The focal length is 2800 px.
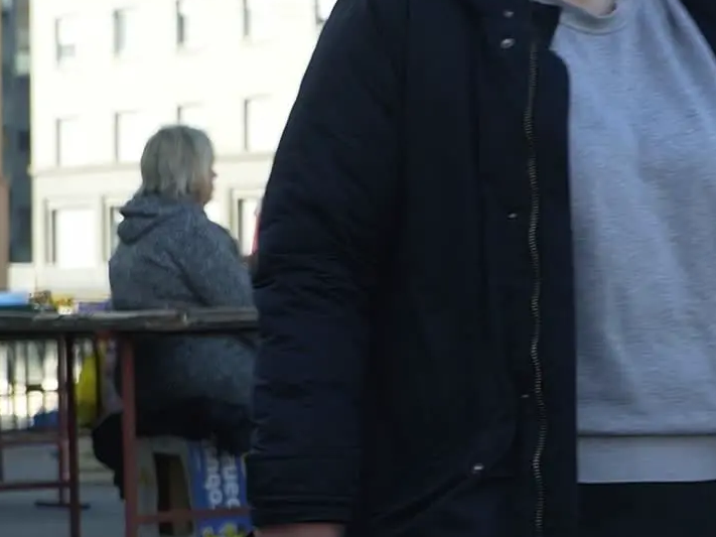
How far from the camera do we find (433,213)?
337cm

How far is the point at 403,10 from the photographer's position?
11.3 feet

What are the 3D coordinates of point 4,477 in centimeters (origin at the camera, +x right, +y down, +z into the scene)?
(-205, 121, 1622)

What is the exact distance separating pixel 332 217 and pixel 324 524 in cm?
37

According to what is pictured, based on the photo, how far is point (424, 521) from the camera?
11.0ft

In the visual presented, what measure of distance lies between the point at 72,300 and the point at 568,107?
14.1 metres

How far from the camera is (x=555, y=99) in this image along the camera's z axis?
336 cm

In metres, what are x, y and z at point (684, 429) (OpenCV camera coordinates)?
(0.40, 0.20, 3.43)

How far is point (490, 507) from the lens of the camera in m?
3.30

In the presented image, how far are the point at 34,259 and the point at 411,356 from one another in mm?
72733

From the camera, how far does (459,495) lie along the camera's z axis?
3.31m

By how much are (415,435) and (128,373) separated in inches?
186

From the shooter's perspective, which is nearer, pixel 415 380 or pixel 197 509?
pixel 415 380

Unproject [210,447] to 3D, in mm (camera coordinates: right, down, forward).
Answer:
(-497, 606, 9469)

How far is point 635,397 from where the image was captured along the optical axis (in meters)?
3.40

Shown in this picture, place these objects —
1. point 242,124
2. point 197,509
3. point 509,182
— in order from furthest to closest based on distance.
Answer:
point 242,124
point 197,509
point 509,182

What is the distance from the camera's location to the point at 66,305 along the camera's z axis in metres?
16.5

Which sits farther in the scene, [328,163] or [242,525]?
[242,525]

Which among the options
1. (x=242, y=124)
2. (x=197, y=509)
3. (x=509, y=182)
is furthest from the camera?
(x=242, y=124)

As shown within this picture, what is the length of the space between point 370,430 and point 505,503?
20 cm

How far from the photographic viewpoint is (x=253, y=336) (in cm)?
908

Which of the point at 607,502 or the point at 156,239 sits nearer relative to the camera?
the point at 607,502

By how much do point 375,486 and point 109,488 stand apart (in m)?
11.8
